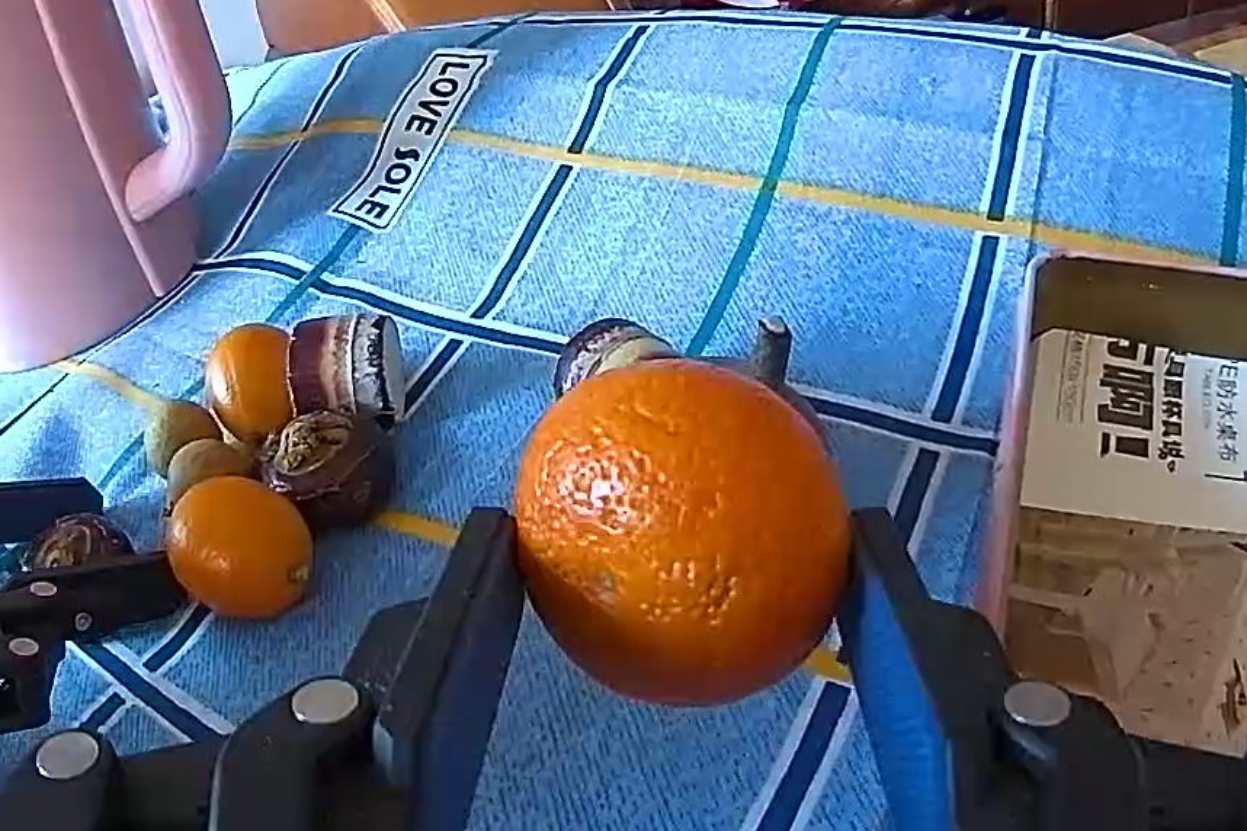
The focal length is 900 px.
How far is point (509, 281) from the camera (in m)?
0.31
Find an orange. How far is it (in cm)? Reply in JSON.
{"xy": [680, 507], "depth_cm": 10.3}
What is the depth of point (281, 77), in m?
0.45
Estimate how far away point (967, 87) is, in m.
0.30
